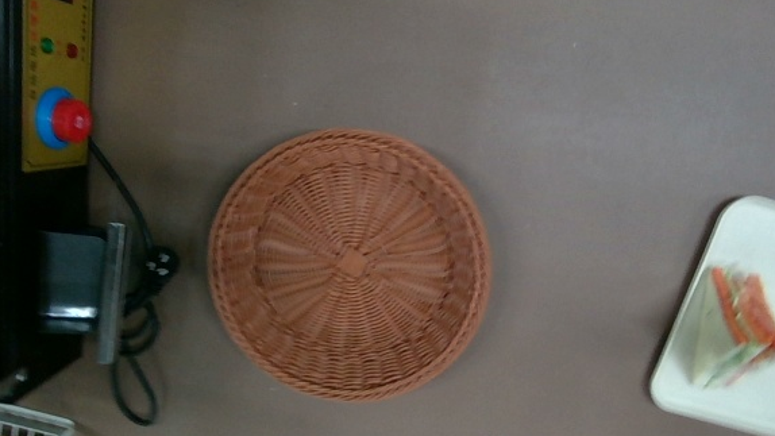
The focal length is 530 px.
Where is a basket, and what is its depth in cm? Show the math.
Pixel: (350, 250)
Opposite edges: (209, 265), (489, 265)
Size in pixels = 489 - 209 = 280 px
Actual size ~ 28.8 cm
Depth = focal length * actual size / size in pixels = 530 * 28.8 / 280 = 54.5 cm
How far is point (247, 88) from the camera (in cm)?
55.2
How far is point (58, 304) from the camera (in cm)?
53.1
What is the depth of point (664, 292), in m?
0.598
